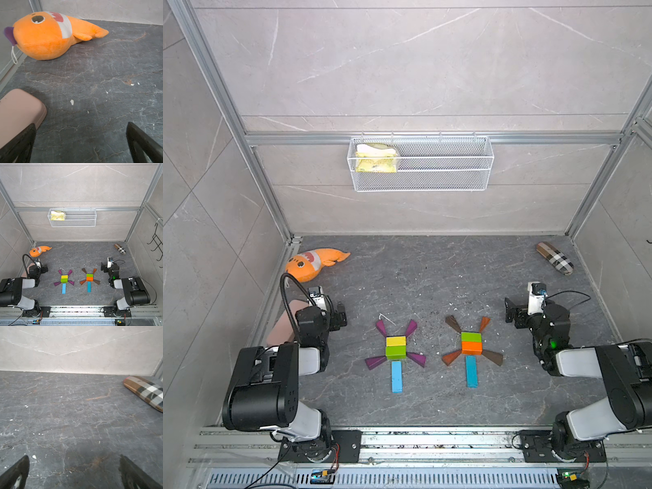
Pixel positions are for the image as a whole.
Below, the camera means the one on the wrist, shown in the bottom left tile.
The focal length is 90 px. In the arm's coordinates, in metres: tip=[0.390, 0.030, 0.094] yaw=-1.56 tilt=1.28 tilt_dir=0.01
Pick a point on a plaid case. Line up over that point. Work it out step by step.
Plaid case: at (150, 393)
Going straight down, the gripper lands at: (76, 479)
Error right in the picture: about 0.210 m
Error up in the picture: about 0.181 m
Picture right, in the arm's axes = (cos(yaw), sin(yaw)) = (cos(-1.56), sin(-1.56)) = (0.011, -1.000)
Picture up, in the arm's axes = (-sin(yaw), cos(yaw)) = (1.000, 0.011)
Move = error right * picture right + error up * picture up = 0.210 * (0.011, -1.000) + 0.181 * (1.000, 0.011) = (0.183, -0.208) m
Target = tip + move = (0.390, 0.030) + (0.183, -0.208) = (0.573, -0.178) m
Distance to move = sqrt(0.183^2 + (-0.208)^2) = 0.277 m
Lined up before the move (within 0.02 m)? 0.277 >= 0.02, so no
